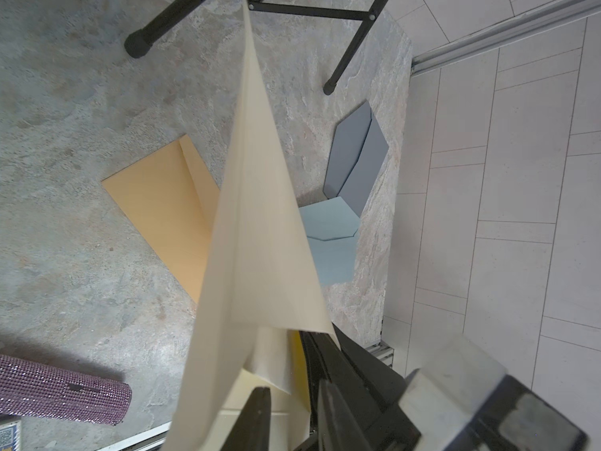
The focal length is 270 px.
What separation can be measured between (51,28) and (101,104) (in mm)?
61

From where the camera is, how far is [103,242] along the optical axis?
0.274m

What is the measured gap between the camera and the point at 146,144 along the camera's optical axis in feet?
0.972

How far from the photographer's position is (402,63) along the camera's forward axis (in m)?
0.657

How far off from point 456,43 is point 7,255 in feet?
2.803

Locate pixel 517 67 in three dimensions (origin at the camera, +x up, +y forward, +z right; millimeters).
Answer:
(315, 601, 464)

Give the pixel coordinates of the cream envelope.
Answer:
(255, 239)

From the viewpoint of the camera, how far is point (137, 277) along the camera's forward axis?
29.7 cm

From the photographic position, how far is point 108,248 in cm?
27.7

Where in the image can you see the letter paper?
(234, 403)

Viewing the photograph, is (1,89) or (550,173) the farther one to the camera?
(550,173)

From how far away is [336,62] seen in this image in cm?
50.1

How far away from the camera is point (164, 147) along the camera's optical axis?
1.016ft

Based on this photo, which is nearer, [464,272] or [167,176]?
[167,176]

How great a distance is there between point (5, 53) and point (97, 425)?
13.45 inches

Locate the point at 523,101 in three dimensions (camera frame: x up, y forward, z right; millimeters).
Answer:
(244, 589, 471)

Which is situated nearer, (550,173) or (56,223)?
(56,223)

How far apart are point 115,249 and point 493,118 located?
0.762 meters

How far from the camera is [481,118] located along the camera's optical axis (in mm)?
642
